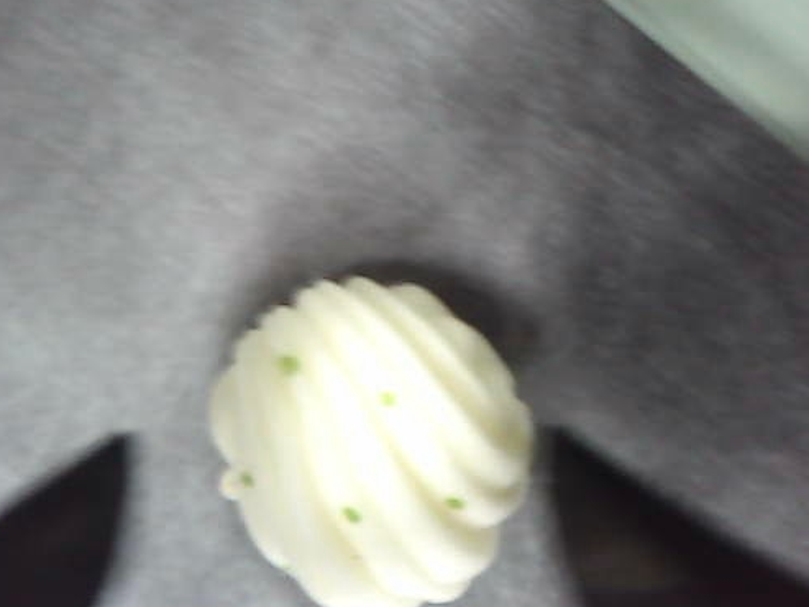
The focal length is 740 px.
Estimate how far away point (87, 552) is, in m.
0.100
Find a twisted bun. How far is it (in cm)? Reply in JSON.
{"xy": [370, 443], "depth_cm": 11.3}
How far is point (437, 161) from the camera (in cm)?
13.8
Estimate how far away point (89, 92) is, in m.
0.142
